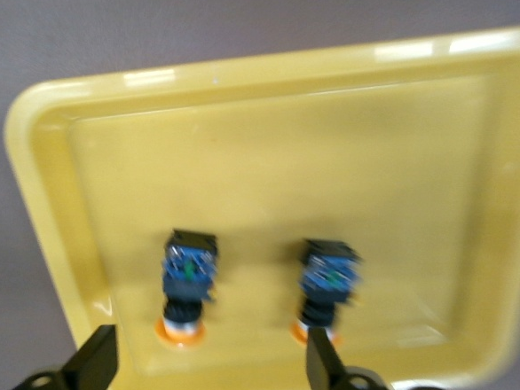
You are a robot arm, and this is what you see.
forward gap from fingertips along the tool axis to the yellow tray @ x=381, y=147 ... 8.0 cm
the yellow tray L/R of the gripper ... Right
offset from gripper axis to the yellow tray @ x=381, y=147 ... 10.9 cm to the right and 9.5 cm up
